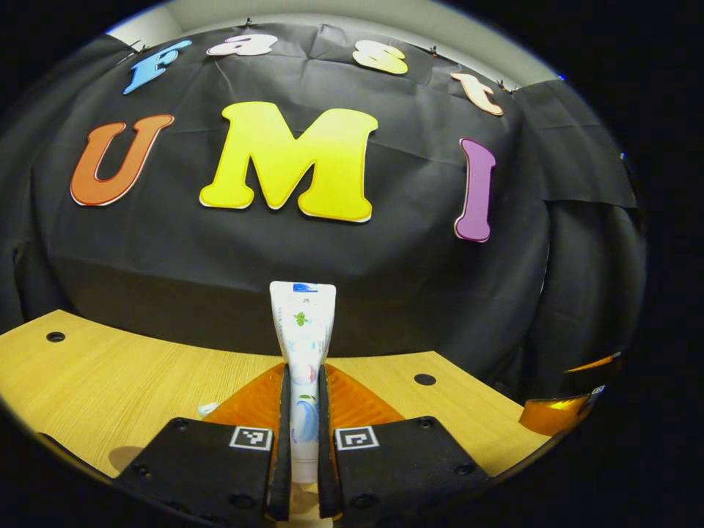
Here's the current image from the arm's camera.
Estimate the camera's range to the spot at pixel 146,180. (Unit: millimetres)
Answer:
314 millimetres
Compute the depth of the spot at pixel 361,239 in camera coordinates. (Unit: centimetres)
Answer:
47.4 centimetres
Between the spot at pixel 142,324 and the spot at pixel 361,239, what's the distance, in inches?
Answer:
19.9 inches
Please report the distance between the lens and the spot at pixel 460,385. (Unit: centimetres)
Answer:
39.9 centimetres
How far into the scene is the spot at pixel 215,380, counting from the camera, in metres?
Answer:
0.285 metres
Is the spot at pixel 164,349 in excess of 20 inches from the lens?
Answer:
no
